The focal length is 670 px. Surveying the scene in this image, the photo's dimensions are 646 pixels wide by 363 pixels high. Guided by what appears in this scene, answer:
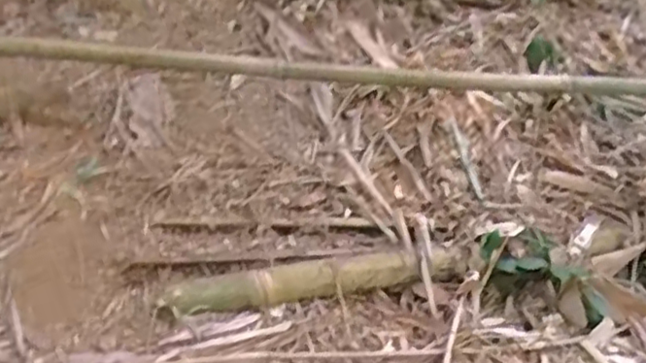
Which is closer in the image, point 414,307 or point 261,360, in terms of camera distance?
point 261,360

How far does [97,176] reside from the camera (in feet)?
3.985

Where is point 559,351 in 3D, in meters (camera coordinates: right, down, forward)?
(0.405, 0.292, 1.159)

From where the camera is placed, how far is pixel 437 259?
1194 millimetres

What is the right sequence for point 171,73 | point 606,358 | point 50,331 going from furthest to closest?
point 171,73
point 606,358
point 50,331

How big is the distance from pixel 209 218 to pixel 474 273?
47.9cm

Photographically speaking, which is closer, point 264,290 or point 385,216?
point 264,290

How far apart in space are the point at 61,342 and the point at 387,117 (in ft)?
2.472

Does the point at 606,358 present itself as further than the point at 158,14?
No

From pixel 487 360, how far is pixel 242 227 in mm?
465

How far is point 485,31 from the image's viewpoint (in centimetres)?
158.3

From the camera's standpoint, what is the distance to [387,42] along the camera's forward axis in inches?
62.29

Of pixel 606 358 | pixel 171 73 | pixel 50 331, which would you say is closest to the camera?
pixel 50 331

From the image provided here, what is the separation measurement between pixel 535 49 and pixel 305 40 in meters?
0.535

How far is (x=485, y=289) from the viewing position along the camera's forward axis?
1.210 meters

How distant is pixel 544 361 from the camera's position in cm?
114.2

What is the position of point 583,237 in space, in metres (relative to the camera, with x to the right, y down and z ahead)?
(0.475, 0.102, 1.231)

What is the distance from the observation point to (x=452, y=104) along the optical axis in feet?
4.626

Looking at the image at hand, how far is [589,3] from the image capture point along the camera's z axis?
6.037ft

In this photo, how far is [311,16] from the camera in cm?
154.6

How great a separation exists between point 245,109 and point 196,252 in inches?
13.39

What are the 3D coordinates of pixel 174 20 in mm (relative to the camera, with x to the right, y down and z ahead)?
(-335, -362, 1507)

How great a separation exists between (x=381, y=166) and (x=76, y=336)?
0.645 metres
